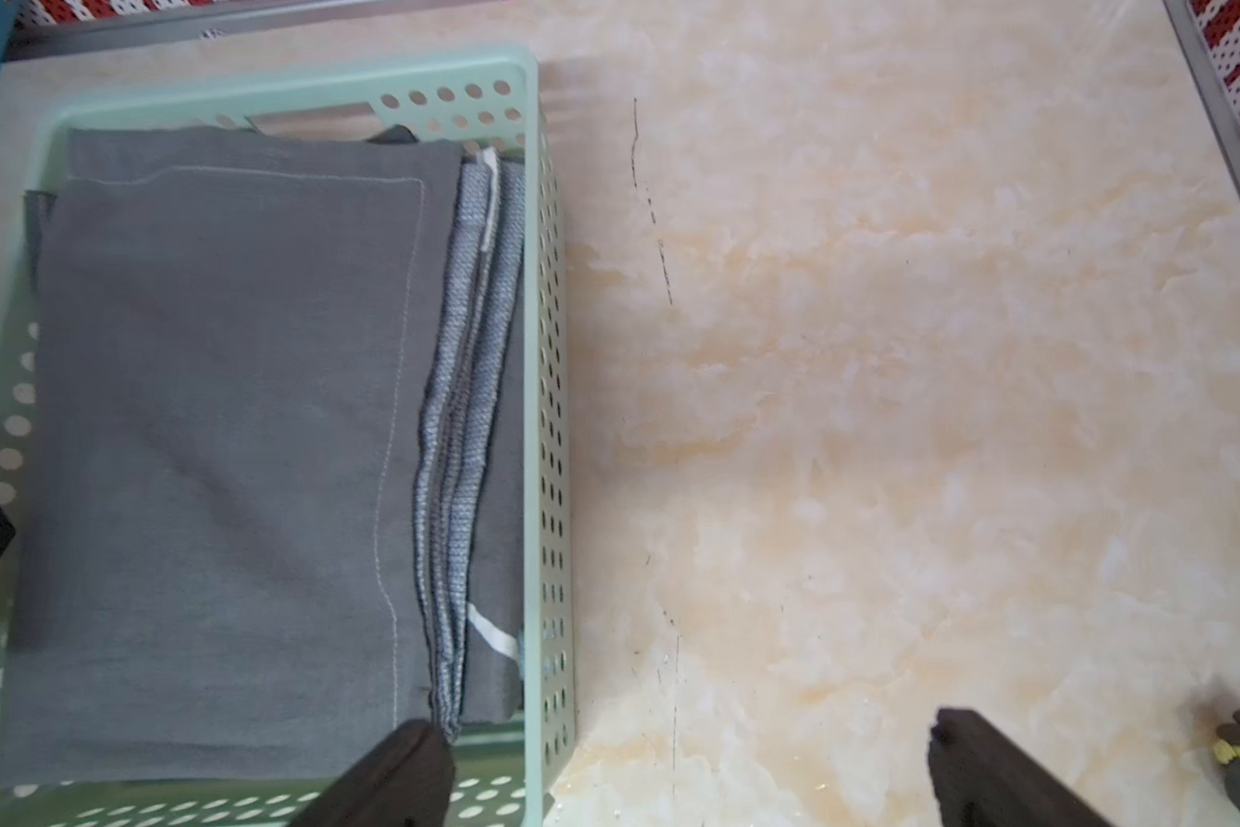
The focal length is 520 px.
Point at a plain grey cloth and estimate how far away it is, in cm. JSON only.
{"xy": [219, 646], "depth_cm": 19.7}
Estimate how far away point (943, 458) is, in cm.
28.5
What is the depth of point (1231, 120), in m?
0.34
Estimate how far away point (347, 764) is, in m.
0.20
